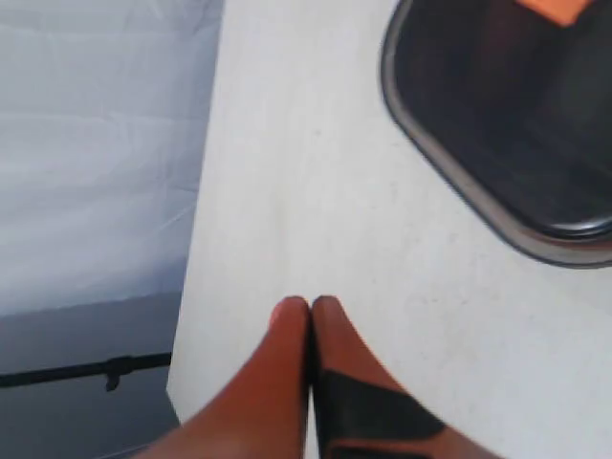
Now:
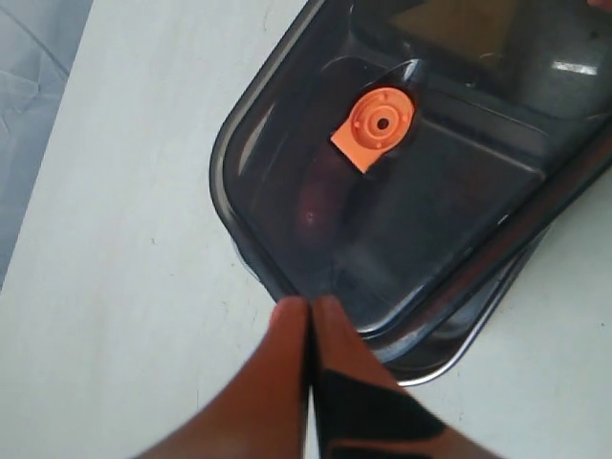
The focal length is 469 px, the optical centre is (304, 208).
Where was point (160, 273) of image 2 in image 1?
[328, 162]
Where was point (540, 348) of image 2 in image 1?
out of view
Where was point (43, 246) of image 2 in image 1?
[226, 152]
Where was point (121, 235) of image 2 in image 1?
[290, 132]
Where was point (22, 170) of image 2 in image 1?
[203, 87]
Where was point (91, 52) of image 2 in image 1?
out of view
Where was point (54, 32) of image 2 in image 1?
out of view
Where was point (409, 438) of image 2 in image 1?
on the gripper
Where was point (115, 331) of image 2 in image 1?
[291, 221]
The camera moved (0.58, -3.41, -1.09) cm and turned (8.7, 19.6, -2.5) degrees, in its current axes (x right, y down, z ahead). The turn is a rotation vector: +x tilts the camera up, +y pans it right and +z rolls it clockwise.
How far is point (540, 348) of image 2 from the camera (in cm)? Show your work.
Same point in image 1: out of view, so can't triangulate
Depth by eye ≈ 22.0 cm
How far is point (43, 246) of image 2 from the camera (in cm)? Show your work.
Same point in image 1: (226, 152)
Lens distortion: small
Without the rotation = (226, 152) rotated by (-8.7, -19.6, 2.5) degrees = (46, 214)
Parallax in y = 214 − 246 = -32 px
Pixels from centre = 214 − 208 = 6 px
Depth = (focal length × move down − pixels from centre × move ahead) ÷ parallax = (469 × (-3.41) − 6 × (-1.09)) ÷ (-32) = (-1599.29 − (-6.54)) ÷ (-32) = -1592.75 ÷ (-32) = 49.8 cm
